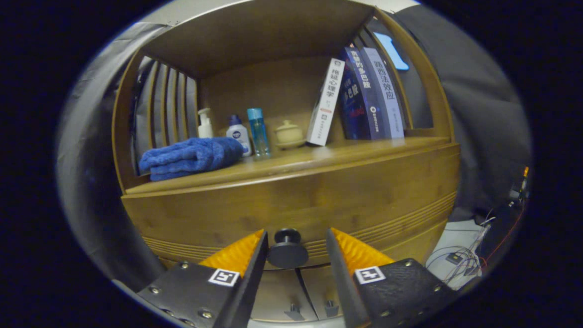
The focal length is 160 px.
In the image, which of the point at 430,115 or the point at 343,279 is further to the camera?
the point at 430,115

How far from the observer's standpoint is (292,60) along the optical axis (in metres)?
0.466

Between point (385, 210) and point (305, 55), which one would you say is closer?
point (385, 210)

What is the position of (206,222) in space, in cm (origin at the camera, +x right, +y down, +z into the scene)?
(-9.8, 7.4, 15.6)

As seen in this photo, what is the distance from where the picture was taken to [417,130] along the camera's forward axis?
234mm

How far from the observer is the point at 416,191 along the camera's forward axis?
0.155 meters

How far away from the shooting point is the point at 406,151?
0.158 m

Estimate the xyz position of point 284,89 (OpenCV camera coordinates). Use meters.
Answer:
(-0.024, -0.281, 0.486)

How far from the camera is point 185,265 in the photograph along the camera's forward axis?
0.060m

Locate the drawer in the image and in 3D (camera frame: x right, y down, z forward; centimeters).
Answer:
[294,203], at (0.3, 4.3, 15.3)

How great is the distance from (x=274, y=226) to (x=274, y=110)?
43.6 centimetres

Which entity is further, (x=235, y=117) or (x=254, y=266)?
(x=235, y=117)

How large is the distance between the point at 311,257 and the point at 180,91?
55.5 cm

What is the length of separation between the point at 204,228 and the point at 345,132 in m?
0.446

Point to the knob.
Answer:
[287, 248]

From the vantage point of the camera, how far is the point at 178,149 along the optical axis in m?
0.219

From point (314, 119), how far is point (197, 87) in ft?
1.482

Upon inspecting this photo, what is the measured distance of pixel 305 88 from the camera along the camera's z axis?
48.6cm

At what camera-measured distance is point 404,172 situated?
152 millimetres
